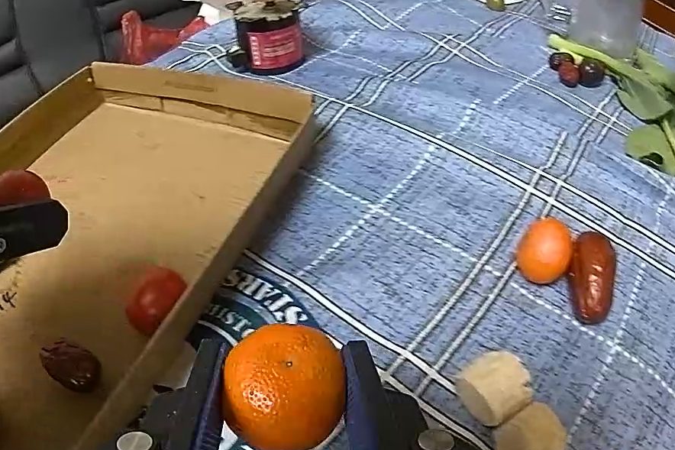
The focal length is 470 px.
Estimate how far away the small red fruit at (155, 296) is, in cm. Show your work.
True size ≈ 3.3 cm
Opposite edges: (133, 327), (174, 271)
Size in pixels = √((174 − 133)² + (327 − 271)²) = 69 px
Depth = focal length × true size ÷ size in pixels = 470 × 3.3 ÷ 69 = 22.5 cm
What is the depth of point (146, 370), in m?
0.18
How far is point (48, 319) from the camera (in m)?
0.22
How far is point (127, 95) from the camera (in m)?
0.36
